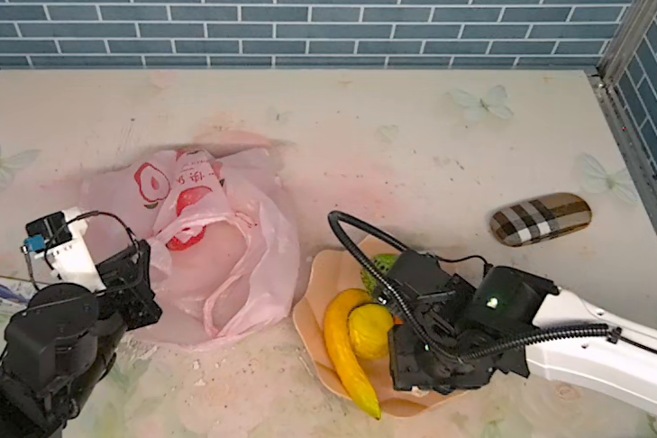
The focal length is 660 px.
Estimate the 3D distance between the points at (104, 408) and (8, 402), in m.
0.320
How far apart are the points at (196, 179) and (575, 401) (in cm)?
57.5
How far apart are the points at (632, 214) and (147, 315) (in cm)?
79.8
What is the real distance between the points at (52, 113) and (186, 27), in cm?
28.3
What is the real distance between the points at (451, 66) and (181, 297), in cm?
68.3
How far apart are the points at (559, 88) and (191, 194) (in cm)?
74.0
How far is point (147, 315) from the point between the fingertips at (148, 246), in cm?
10.9
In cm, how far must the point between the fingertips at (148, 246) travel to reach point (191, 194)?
15.9
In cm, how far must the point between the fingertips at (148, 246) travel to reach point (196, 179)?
18.6
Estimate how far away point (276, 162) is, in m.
1.104
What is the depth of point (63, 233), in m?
0.642
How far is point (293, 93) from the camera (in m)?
1.224
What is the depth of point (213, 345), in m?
0.827
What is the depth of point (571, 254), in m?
0.997
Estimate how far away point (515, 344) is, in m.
0.541
